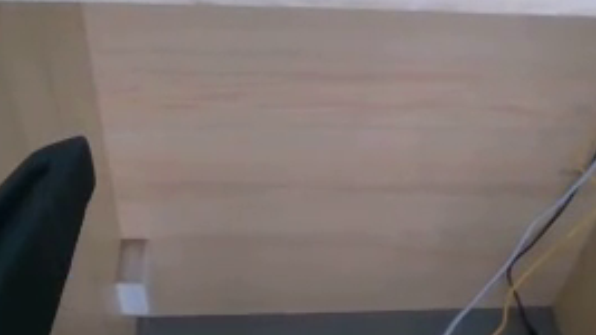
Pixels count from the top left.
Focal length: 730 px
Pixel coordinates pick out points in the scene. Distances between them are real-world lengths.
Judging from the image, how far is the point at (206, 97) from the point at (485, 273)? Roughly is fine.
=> around 23 in
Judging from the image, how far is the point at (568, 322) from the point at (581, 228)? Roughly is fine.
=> around 7 in
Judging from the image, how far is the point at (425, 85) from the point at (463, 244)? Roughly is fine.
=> around 13 in
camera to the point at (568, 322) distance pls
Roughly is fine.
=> around 48 in
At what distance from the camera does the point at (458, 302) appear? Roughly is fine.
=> around 50 in
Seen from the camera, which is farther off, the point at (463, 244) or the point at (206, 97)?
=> the point at (463, 244)
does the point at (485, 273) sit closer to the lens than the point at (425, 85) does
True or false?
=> false
